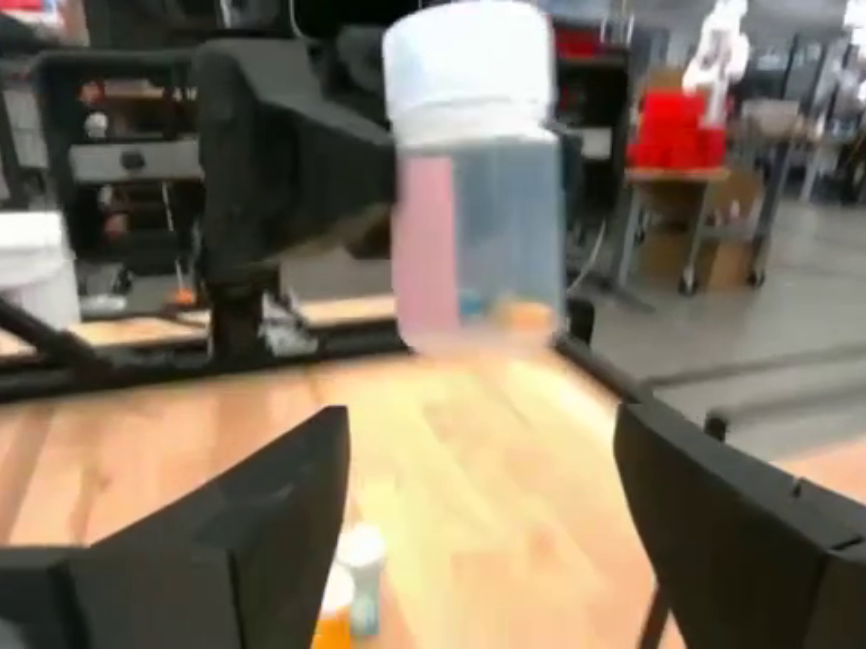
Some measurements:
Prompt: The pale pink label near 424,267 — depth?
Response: 10.6cm

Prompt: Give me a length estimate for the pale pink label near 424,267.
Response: 3.1cm

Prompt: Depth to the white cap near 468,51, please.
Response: 10.0cm

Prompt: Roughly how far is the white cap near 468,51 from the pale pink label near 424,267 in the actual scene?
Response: 3.8cm

